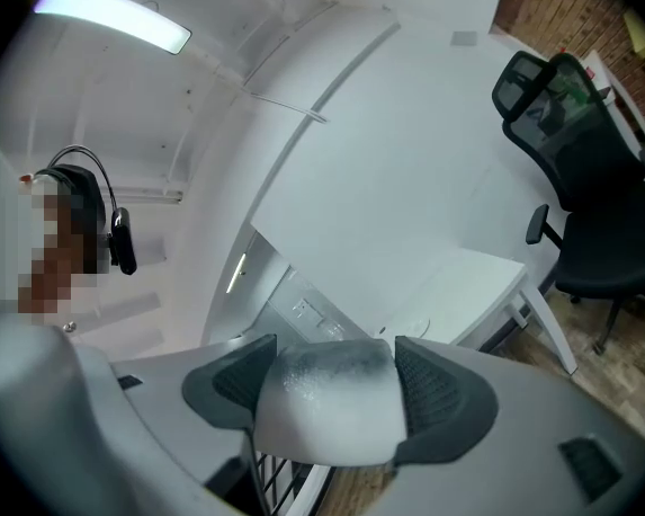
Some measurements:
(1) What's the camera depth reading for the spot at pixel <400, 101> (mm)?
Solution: 872 millimeters.
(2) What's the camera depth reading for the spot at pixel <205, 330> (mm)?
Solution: 2351 millimeters.
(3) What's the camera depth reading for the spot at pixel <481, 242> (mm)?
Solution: 831 millimeters.
